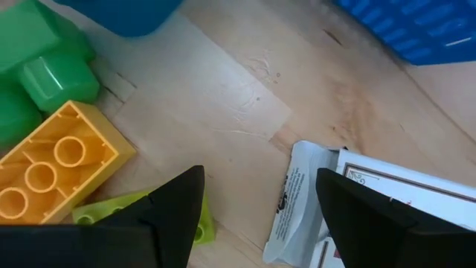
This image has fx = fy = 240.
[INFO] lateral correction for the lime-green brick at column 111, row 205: left 71 millimetres
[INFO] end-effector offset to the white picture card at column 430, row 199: right 79 millimetres, down 11 millimetres, back 2 millimetres
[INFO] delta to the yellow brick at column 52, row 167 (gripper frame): left 89 millimetres, up 7 millimetres, back 6 millimetres
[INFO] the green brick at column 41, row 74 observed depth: 97 millimetres
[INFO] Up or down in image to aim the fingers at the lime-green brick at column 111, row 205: down
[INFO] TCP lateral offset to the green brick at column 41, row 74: left 91 millimetres
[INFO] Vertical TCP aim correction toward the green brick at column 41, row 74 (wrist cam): up
